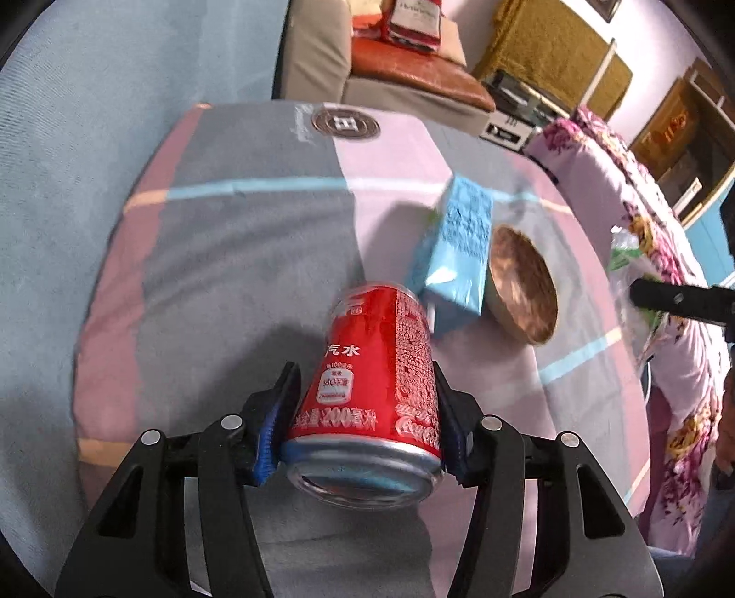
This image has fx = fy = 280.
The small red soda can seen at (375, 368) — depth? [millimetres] 85
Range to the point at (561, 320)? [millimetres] 230
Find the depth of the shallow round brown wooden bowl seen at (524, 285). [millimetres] 227
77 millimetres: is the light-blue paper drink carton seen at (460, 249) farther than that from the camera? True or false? True
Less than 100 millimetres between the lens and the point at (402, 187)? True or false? False
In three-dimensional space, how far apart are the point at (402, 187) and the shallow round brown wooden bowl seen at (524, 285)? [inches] 5.8
